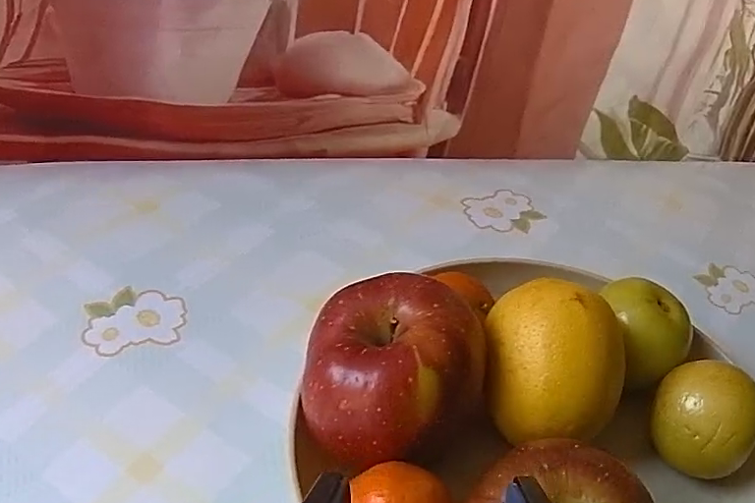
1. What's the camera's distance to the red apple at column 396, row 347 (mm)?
230
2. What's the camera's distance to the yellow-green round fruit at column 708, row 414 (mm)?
261
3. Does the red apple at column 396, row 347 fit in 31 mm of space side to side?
Nope.
